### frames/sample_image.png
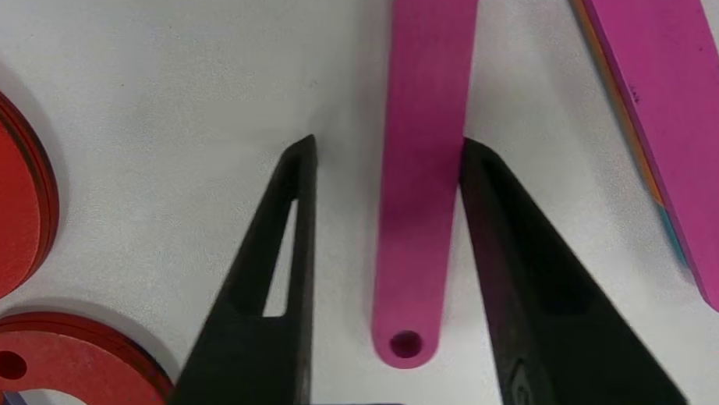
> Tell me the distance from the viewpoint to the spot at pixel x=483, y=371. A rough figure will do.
Estimated at 15 cm.
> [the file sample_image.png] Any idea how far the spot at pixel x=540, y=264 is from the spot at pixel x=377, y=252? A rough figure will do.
Straight line: 4 cm.
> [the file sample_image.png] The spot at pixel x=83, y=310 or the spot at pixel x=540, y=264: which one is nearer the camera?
The spot at pixel x=540, y=264, by the look of it.
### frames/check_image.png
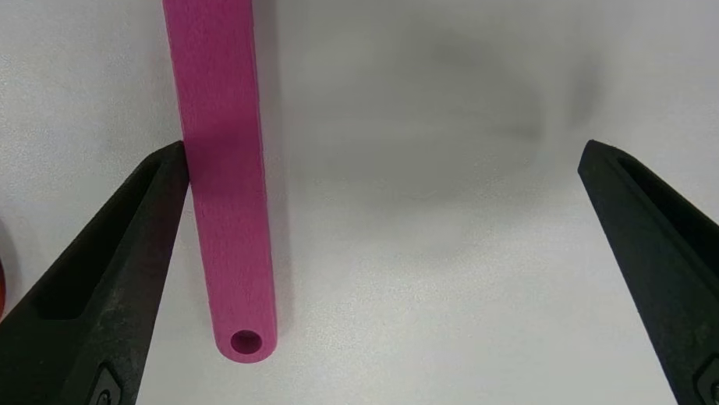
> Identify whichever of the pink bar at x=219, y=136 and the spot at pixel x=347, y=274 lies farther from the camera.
The spot at pixel x=347, y=274, by depth.
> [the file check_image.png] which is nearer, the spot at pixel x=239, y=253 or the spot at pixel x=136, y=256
Pretty sure it's the spot at pixel x=136, y=256.
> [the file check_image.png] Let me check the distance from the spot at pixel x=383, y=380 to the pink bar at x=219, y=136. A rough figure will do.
Estimated: 10 cm.
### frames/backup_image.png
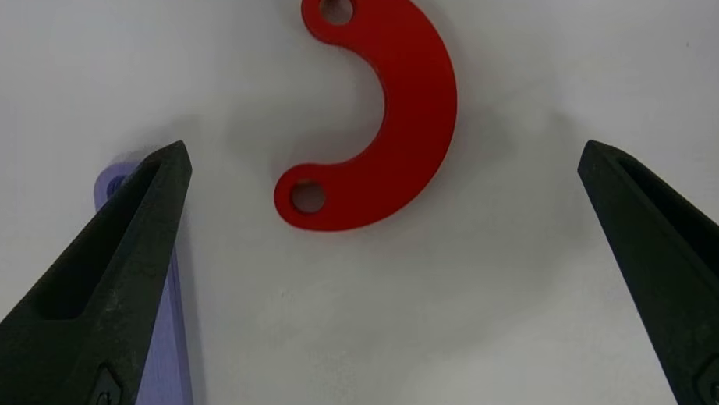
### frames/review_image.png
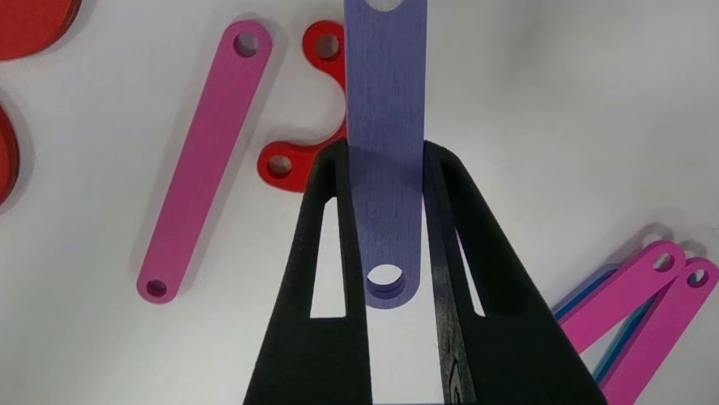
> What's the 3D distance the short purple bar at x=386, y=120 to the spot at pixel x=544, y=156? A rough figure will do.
Somewhere around 11 cm.
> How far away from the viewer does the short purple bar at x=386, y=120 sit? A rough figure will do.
12 cm or so.
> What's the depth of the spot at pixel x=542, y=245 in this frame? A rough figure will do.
Close to 23 cm.
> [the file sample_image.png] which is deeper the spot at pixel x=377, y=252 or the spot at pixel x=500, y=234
It would be the spot at pixel x=377, y=252.
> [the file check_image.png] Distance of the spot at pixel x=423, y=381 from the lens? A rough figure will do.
It's about 17 cm away.
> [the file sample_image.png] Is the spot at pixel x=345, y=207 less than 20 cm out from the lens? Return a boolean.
true
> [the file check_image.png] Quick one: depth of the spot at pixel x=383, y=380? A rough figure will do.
About 17 cm.
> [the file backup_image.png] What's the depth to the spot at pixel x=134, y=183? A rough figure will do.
Maybe 10 cm.
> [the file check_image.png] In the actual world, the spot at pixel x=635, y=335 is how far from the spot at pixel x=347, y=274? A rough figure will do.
I get 10 cm.
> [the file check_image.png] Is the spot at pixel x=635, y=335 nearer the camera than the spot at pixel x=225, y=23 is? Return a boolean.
false
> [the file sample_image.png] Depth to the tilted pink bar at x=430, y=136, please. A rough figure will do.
Roughly 11 cm.
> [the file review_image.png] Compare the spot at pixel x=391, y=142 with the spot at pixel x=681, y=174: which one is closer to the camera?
Closer: the spot at pixel x=391, y=142
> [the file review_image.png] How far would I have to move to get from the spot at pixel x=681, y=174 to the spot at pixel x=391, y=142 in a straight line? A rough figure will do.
Somewhere around 16 cm.
